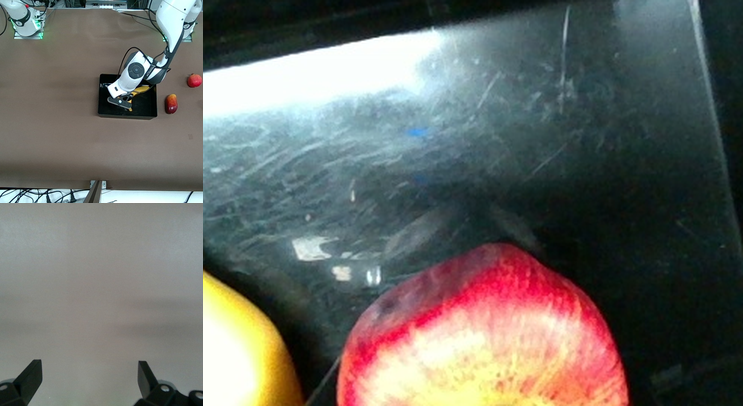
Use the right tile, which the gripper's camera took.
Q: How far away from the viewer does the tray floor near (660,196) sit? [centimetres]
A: Looks like 19.0 cm.
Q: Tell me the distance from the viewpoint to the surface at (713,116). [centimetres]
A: I'd estimate 18.7 cm.
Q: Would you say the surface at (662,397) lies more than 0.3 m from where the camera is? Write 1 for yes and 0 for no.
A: 0
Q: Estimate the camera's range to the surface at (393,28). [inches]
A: 6.9 in from the camera.
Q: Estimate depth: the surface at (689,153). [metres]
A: That's 0.189 m.
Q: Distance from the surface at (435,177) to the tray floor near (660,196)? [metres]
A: My estimate is 0.074 m.
